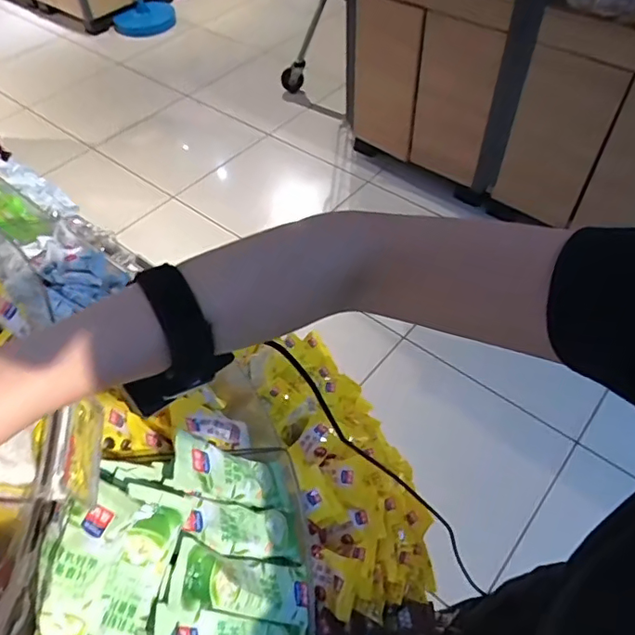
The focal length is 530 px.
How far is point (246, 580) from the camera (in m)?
0.467
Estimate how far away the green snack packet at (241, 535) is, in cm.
52.1
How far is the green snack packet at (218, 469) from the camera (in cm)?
53.8
